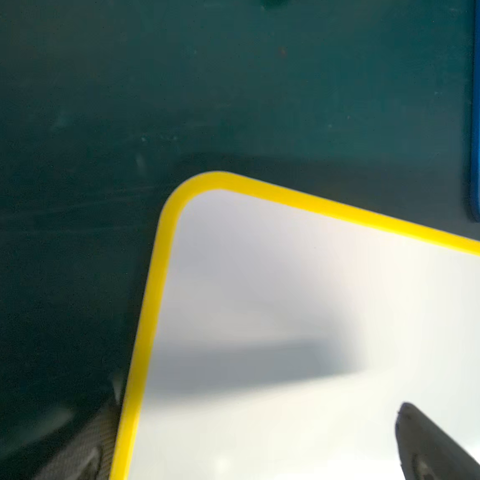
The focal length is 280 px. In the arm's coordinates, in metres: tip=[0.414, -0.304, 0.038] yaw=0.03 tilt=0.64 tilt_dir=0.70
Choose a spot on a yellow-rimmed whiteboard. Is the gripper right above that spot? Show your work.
Yellow-rimmed whiteboard: pixel (256, 310)
Going straight down, the gripper lands at: (228, 367)
Gap right in the picture ~ 0.013 m
Gap up in the picture ~ 0.021 m
Picture right, in the arm's axes = (cos(yaw), sin(yaw)) = (cos(0.03), sin(0.03)) = (1.000, 0.030)
Picture up, in the arm's axes = (-sin(yaw), cos(yaw)) = (-0.030, 1.000)
Move = gap right * picture right + gap up * picture up = 0.013 * (1.000, 0.030) + 0.021 * (-0.030, 1.000) = (0.012, 0.021) m
Target = tip + move = (0.414, -0.304) + (0.012, 0.021) = (0.426, -0.283) m
Length of the move = sqrt(0.012**2 + 0.021**2) = 0.024 m
Lined up (within 0.02 m)? 0.024 >= 0.02, so no
